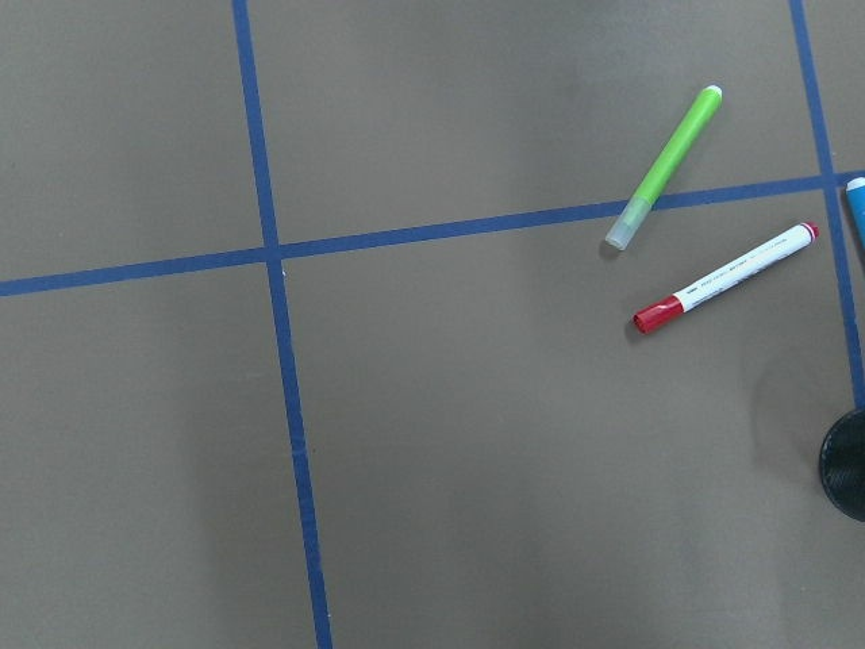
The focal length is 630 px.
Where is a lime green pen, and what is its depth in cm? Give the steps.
Position in the image: (707, 102)
Opposite edges: (614, 245), (717, 86)
Size in the image = √((717 − 614)² + (245 − 86)²) = 189 px
True size ≈ 13.5 cm
Distance from the camera = focal length × true size ÷ size in the image = 630 × 13.5 ÷ 189 = 45.0 cm
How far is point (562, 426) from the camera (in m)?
0.438
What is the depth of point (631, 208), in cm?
43.8
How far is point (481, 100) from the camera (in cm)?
44.2
